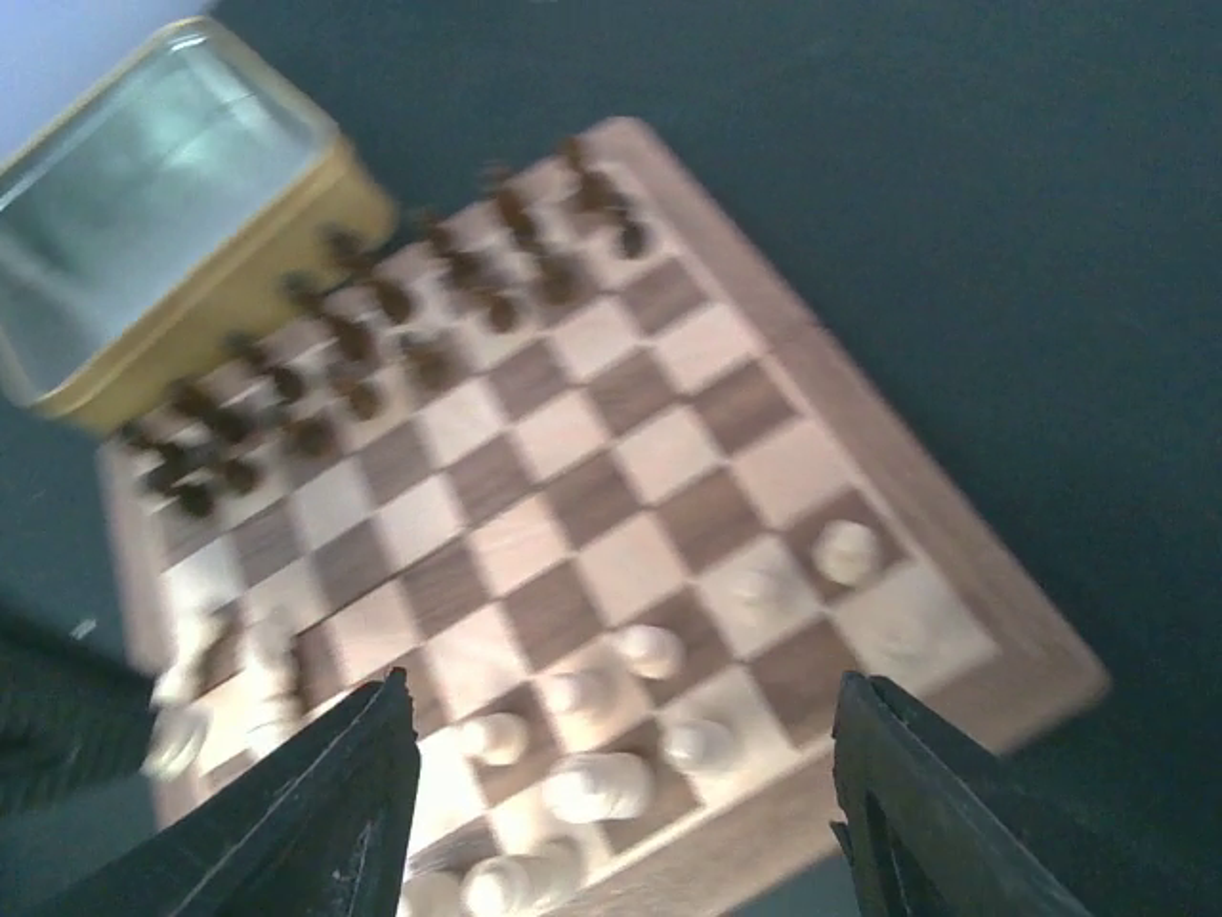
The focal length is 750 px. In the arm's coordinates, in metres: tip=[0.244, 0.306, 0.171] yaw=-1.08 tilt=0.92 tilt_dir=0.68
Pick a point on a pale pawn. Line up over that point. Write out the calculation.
Pale pawn: pixel (592, 788)
Spot straight below the gripper: (742, 772)
Gap right in the picture ≈ -0.029 m
Gap up in the picture ≈ -0.006 m
Picture right, in the arm's axes = (cos(yaw), sin(yaw)) = (cos(-1.08), sin(-1.08)) = (0.471, -0.882)
Picture up, in the arm's axes = (-sin(yaw), cos(yaw)) = (0.882, 0.471)
Move = gap right × picture right + gap up × picture up = -0.029 × (0.471, -0.882) + (-0.006) × (0.882, 0.471) = (-0.019, 0.023) m
Goal = tip + move = (0.244, 0.306) + (-0.019, 0.023) = (0.225, 0.329) m
Length of the move = √((-0.019)² + 0.023²) = 0.030 m
Lined up already (within 0.02 m)? 0.030 ≥ 0.02, so no
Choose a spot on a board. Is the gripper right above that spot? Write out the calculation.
Board: pixel (638, 449)
Spot straight below the gripper: (742, 772)
Gap right in the picture ≈ -0.028 m
Gap up in the picture ≈ 0.105 m
Picture right, in the arm's axes = (cos(yaw), sin(yaw)) = (cos(-1.08), sin(-1.08)) = (0.471, -0.882)
Picture up, in the arm's axes = (-sin(yaw), cos(yaw)) = (0.882, 0.471)
Move = gap right × picture right + gap up × picture up = -0.028 × (0.471, -0.882) + 0.105 × (0.882, 0.471) = (0.079, 0.074) m
Goal = tip + move = (0.244, 0.306) + (0.079, 0.074) = (0.323, 0.380) m
Length of the move = √(0.079² + 0.074²) = 0.108 m
Lined up (within 0.02 m)? 0.108 ≥ 0.02, so no
